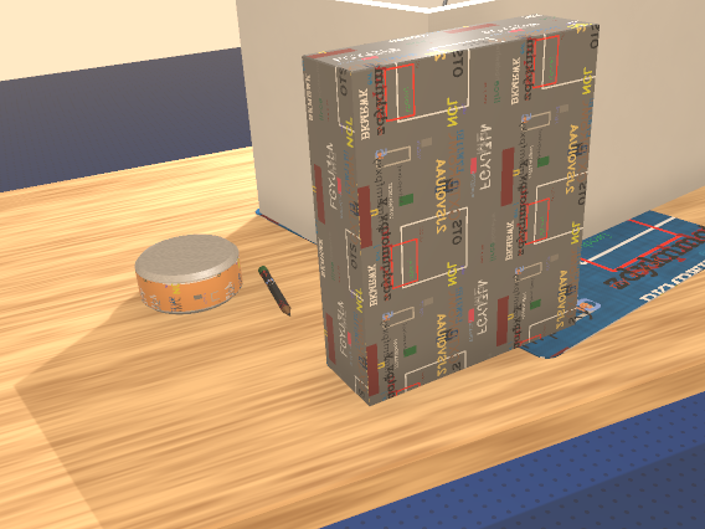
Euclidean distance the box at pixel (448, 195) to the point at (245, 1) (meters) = 0.332
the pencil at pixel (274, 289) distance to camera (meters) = 0.638
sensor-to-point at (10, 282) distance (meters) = 0.694
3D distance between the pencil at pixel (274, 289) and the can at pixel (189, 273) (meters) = 0.071
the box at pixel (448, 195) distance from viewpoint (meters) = 0.472
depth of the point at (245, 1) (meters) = 0.697
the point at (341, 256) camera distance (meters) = 0.479
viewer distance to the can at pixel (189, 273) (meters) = 0.612
